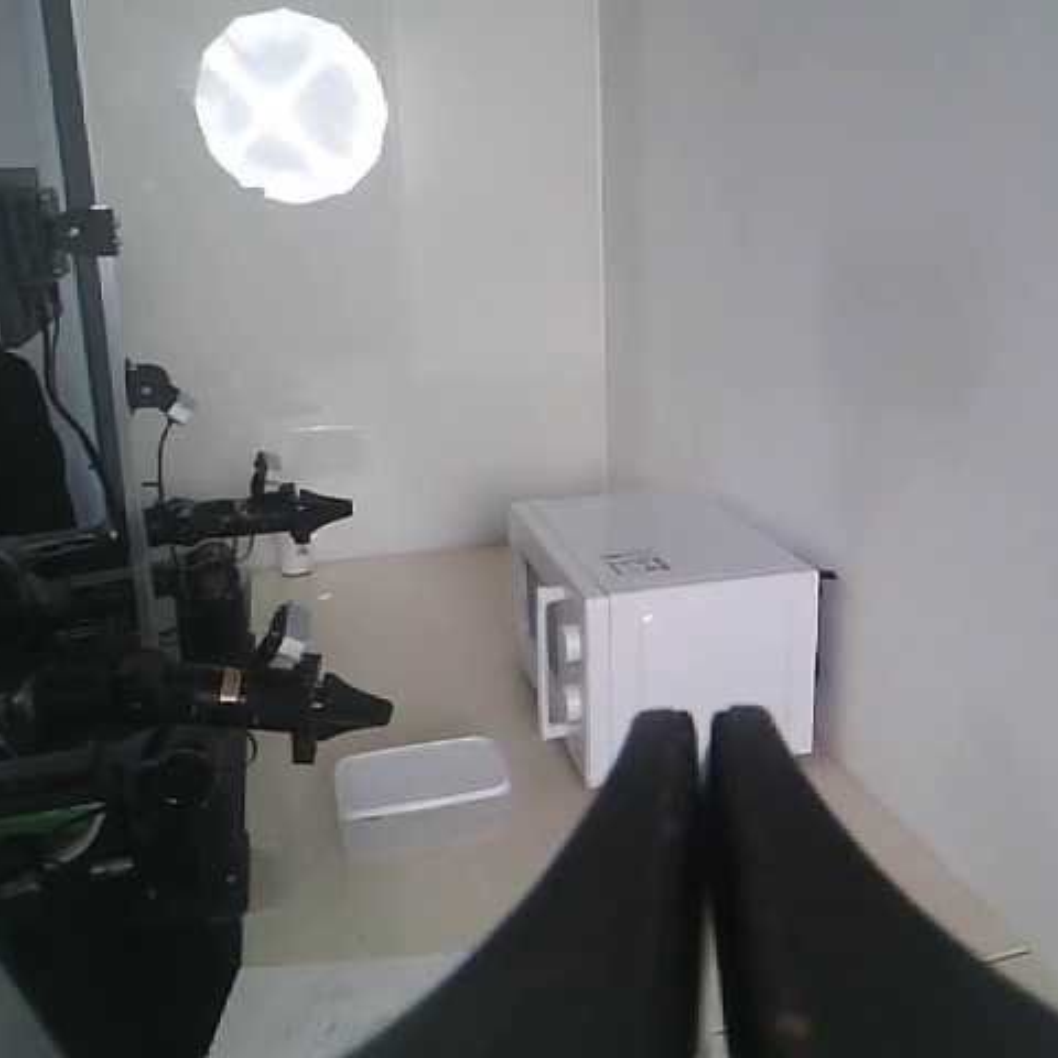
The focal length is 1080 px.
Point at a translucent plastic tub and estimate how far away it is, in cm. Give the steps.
Position in the image: (424, 794)
Opposite edges: (338, 811), (510, 782)
Apparent span = √((510 − 338)² + (811 − 782)²) = 174 px
Actual span ≈ 17.8 cm
Distance = focal length × actual span / apparent span = 1080 × 17.8 / 174 = 110.5 cm
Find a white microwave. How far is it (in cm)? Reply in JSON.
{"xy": [666, 618], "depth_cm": 123.6}
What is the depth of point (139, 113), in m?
1.744
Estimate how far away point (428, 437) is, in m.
2.016
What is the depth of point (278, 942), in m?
1.040
